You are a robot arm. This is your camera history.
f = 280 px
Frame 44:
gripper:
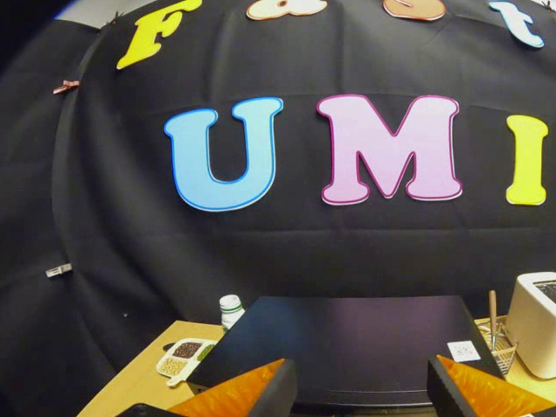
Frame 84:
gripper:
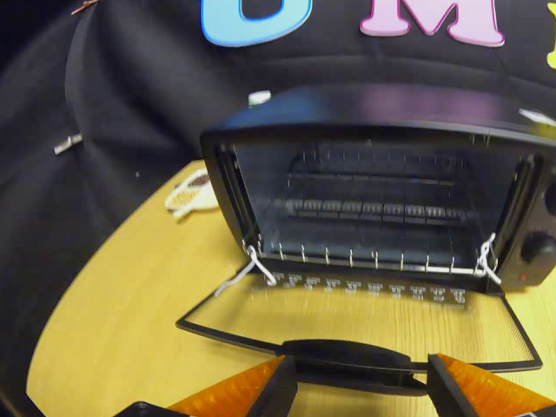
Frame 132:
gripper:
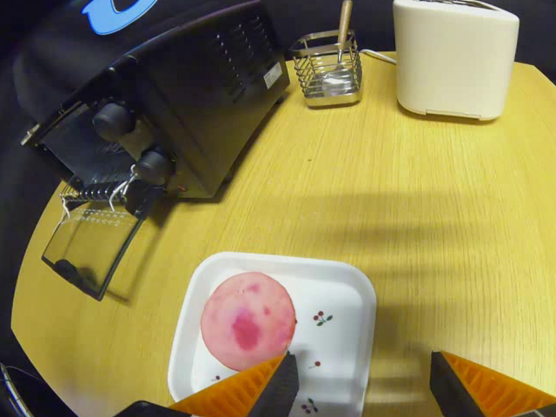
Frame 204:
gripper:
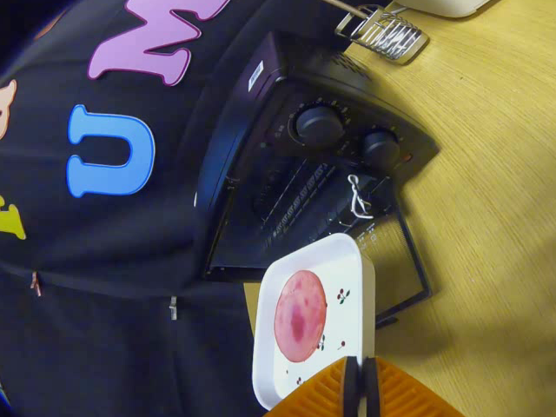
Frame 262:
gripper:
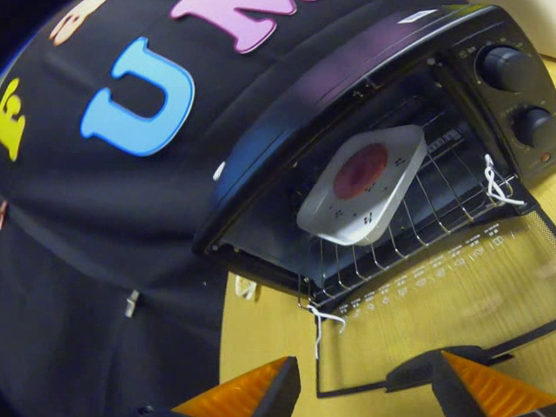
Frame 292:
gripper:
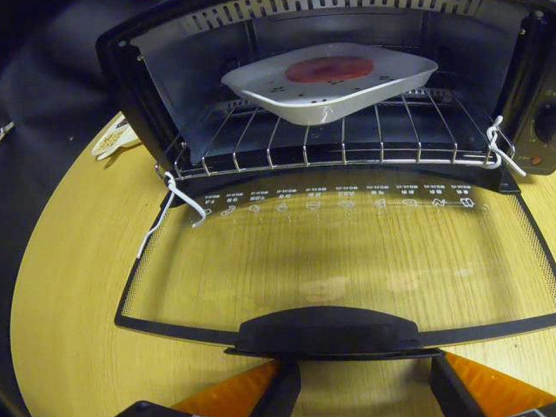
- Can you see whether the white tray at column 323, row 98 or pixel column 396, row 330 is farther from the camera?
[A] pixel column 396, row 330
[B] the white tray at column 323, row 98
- B
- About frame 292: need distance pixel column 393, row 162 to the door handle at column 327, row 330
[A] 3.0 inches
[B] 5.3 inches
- B
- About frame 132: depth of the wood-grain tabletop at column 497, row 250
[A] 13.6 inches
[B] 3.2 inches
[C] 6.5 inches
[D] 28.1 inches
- C
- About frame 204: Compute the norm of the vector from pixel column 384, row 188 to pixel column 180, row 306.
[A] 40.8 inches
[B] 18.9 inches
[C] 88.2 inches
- A
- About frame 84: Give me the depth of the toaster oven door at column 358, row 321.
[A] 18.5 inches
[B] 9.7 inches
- B
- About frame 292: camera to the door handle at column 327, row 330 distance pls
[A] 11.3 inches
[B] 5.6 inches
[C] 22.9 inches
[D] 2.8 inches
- B
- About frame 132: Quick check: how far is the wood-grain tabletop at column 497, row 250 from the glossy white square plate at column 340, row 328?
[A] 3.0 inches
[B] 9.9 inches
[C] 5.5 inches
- C
